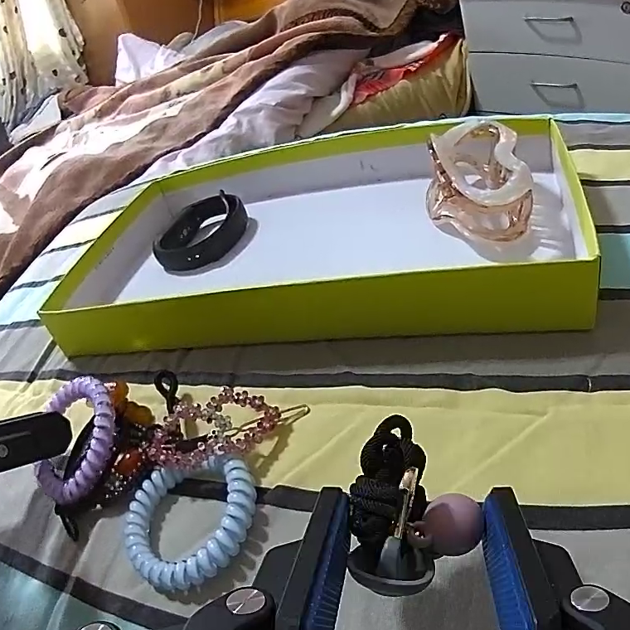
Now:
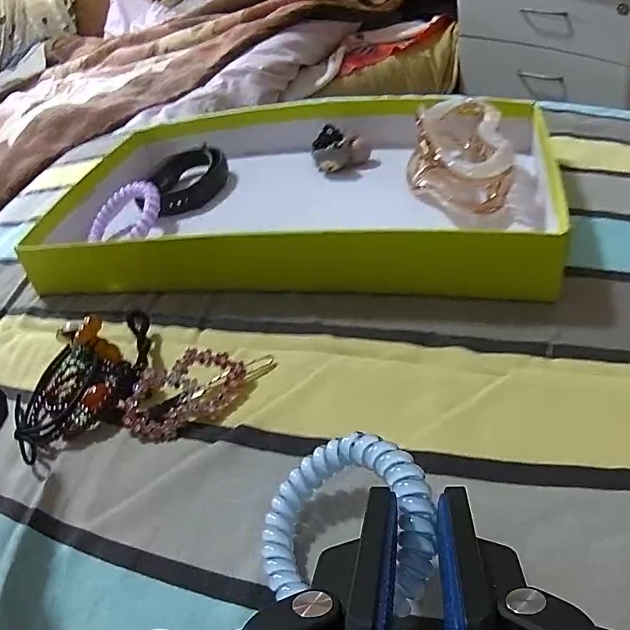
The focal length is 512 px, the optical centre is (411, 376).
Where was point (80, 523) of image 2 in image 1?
[122, 591]
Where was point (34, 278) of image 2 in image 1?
[60, 341]
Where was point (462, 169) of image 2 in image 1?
[480, 197]
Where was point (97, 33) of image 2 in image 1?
[108, 81]
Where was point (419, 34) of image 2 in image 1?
[428, 54]
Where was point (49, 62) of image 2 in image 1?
[63, 114]
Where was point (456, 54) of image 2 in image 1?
[467, 71]
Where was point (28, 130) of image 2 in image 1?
[48, 184]
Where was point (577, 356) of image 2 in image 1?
[618, 387]
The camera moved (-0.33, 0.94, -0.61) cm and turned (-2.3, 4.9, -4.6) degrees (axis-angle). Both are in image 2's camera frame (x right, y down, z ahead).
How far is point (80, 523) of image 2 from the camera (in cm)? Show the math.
In image 1: (122, 591)
Lens distortion: too large to triangulate
Depth: about 14.5 cm
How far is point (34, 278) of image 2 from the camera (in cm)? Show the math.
In image 1: (60, 341)
Lens distortion: too large to triangulate
Depth: about 22.1 cm
